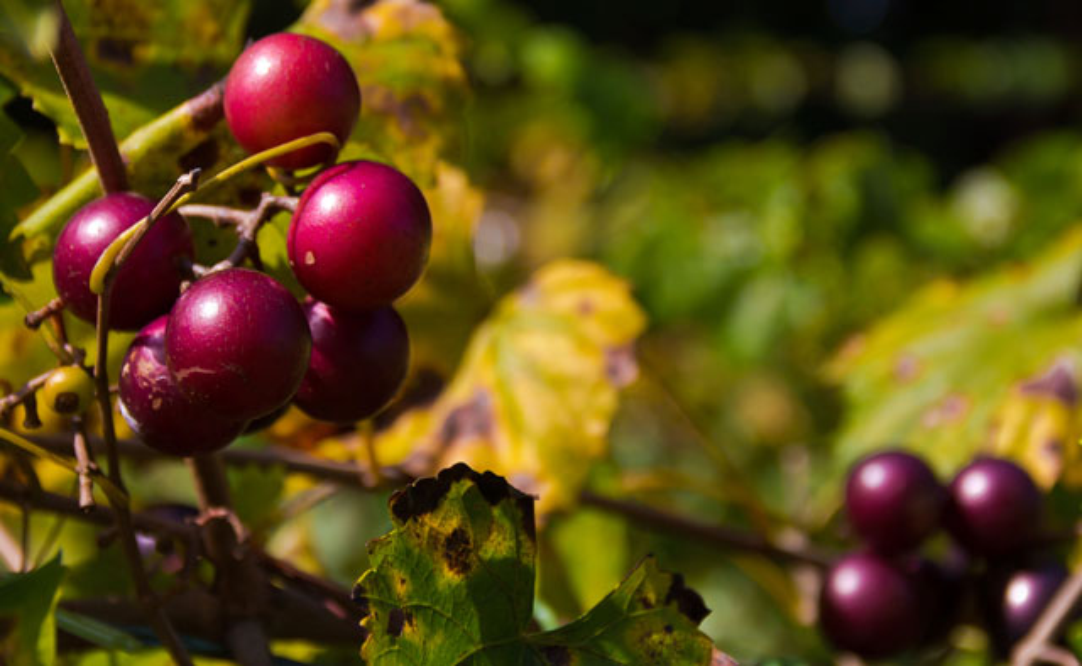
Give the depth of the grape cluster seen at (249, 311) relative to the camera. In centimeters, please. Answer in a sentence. In this image, the depth of the grape cluster seen at (249, 311) is roughly 30.4 centimeters.
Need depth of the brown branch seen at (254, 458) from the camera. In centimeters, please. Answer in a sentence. Along the camera's viewing axis, the brown branch seen at (254, 458) is 44.3 centimeters out.
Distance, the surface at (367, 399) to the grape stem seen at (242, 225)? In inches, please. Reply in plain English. Straight-line distance, the surface at (367, 399) to the grape stem seen at (242, 225): 1.4 inches.
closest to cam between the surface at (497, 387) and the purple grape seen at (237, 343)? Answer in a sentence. Between the purple grape seen at (237, 343) and the surface at (497, 387), the nearer to the camera turns out to be the purple grape seen at (237, 343).
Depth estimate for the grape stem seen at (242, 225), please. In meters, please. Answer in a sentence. The grape stem seen at (242, 225) sits 0.325 meters from the camera.
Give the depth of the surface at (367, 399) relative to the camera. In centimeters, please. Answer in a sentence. The distance from the camera to the surface at (367, 399) is 33.6 centimeters.
